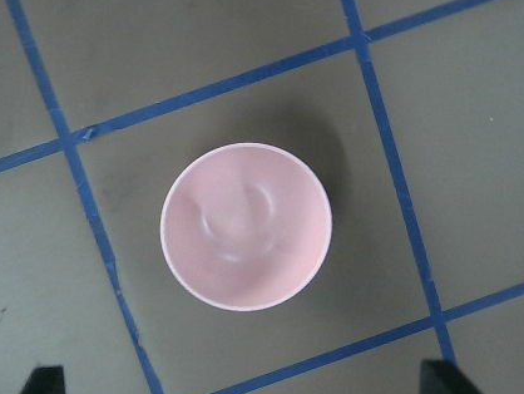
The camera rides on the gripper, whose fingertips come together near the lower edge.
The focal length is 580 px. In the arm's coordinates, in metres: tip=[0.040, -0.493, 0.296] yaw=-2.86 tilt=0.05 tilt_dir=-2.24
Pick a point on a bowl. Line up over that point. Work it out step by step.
Bowl: pixel (247, 215)
Spot straight below the gripper: (199, 216)
Offset right in the picture ≈ 0.036 m
Offset up in the picture ≈ 0.000 m
Picture right, in the arm's axes = (cos(yaw), sin(yaw)) = (cos(-2.86), sin(-2.86)) = (-0.961, -0.278)
Picture up, in the arm's axes = (-sin(yaw), cos(yaw)) = (0.278, -0.961)
Move = offset right × picture right + offset up × picture up = 0.036 × (-0.961, -0.278) + 0.000 × (0.278, -0.961) = (-0.035, -0.010) m
Goal = tip + move = (0.040, -0.493) + (-0.035, -0.010) = (0.005, -0.503) m
Distance to move = √((-0.035)² + (-0.010)²) = 0.036 m
Lined up before moving (within 0.02 m)? 0.036 ≥ 0.02, so no
